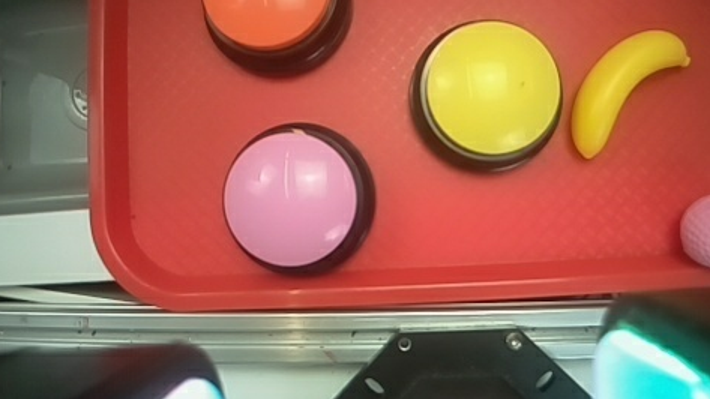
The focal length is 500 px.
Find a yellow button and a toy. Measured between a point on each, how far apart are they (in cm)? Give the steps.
Yellow button: pixel (493, 90), depth ≈ 26.0 cm
Toy: pixel (620, 87), depth ≈ 27.5 cm
Gap across the image ≈ 7.5 cm
Depth gap = 27.5 - 26.0 = 1.5 cm
Distance = √(gap across the image² + depth gap²) = √(7.5² + 1.5²) = 7.6 cm
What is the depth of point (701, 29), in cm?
30.0
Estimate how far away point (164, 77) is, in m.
0.292
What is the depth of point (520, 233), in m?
0.293
